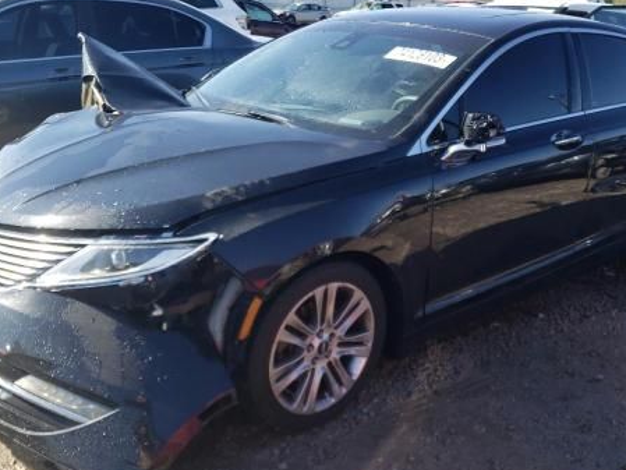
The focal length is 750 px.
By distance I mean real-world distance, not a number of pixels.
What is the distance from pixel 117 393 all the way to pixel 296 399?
80 cm

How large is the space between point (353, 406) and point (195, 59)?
14.8 ft

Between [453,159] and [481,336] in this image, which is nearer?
[453,159]

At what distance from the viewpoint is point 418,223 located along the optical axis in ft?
10.5

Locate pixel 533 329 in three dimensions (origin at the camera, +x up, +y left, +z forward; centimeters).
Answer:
(-53, -124, 417)

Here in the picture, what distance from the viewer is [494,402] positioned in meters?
3.40

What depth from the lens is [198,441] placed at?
9.83 feet

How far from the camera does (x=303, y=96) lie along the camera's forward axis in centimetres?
370

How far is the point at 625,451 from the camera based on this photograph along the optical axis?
313cm

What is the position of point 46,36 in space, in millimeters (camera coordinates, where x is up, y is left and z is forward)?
(1607, 2162, 6133)

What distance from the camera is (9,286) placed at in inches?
101

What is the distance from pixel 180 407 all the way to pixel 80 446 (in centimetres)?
34

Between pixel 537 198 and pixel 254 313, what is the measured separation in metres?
1.83

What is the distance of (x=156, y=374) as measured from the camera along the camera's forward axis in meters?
2.44

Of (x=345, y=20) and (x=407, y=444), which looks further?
(x=345, y=20)

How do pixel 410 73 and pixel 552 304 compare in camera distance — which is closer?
pixel 410 73

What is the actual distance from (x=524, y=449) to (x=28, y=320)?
2.01 metres

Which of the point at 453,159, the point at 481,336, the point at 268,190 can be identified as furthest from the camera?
the point at 481,336

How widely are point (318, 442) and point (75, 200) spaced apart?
53.0 inches

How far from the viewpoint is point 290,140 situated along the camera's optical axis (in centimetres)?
315

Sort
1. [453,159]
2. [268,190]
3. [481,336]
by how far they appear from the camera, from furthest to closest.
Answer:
[481,336] → [453,159] → [268,190]

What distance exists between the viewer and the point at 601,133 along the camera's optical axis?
4.16 meters

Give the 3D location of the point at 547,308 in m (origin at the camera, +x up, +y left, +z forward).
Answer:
(-0.44, -1.40, 4.45)
